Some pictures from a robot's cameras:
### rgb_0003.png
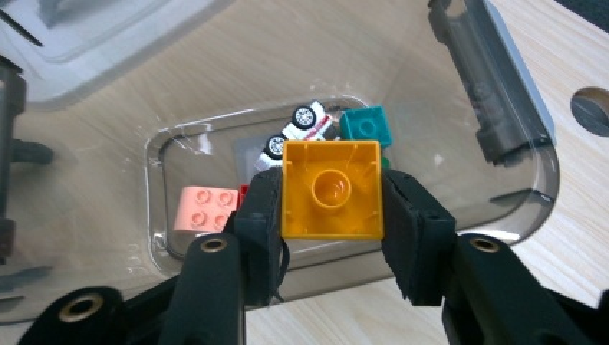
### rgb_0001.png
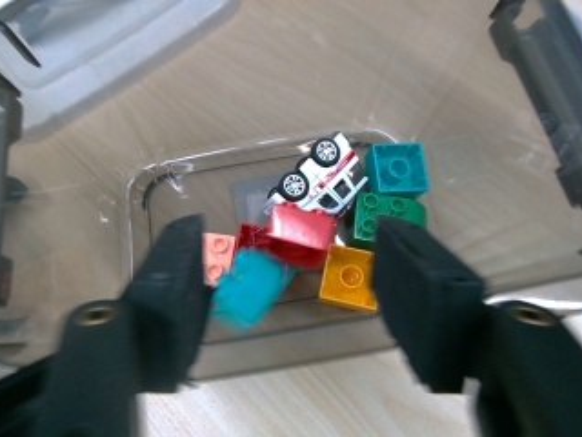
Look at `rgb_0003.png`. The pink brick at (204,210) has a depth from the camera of 21.9 cm.
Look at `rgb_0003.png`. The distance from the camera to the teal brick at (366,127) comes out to 24.2 cm.
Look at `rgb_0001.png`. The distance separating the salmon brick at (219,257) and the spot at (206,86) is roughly 14.5 cm.
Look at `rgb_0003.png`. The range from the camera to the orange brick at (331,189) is 10.6 cm.
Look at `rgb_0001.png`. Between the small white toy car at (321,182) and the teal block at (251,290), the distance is 7.2 cm.
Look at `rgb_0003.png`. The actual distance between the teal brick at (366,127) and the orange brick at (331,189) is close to 14.7 cm.
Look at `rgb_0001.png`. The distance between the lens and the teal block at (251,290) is 21.4 cm.
